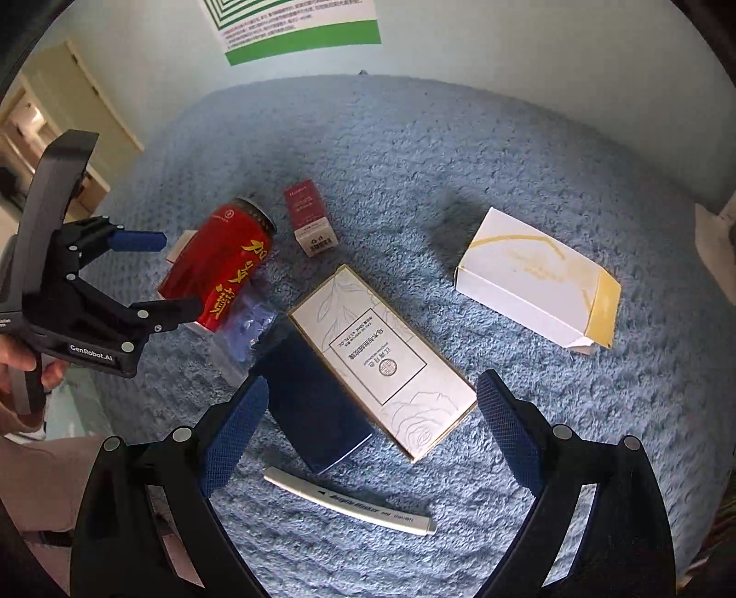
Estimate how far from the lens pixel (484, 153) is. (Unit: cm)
About 26 cm.

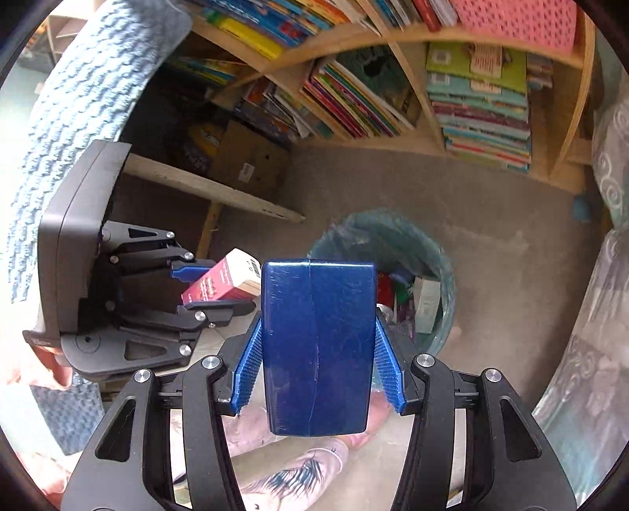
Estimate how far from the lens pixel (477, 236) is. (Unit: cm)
About 46 cm.

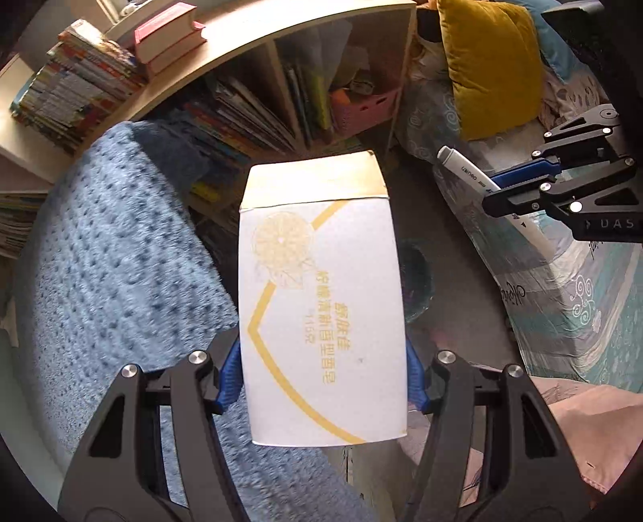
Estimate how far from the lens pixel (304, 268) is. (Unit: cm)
About 9 cm.

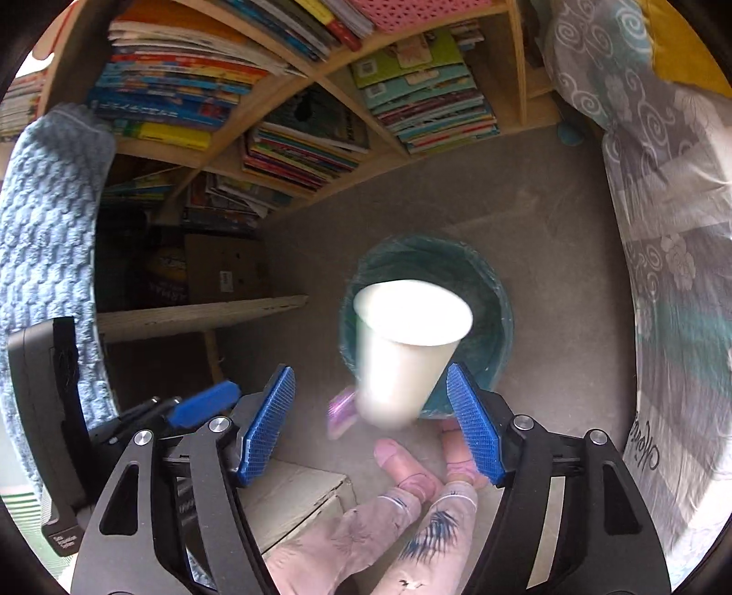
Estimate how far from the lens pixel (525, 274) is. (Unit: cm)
About 52 cm.

